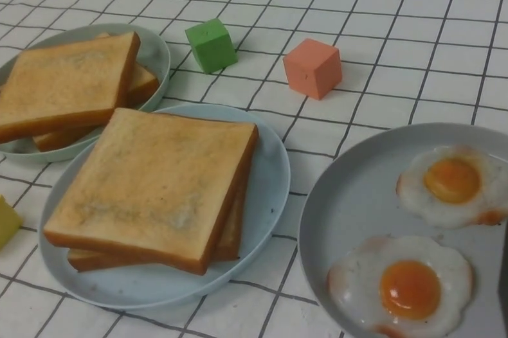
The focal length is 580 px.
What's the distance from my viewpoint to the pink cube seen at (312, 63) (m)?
0.496

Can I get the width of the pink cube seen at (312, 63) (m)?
0.054

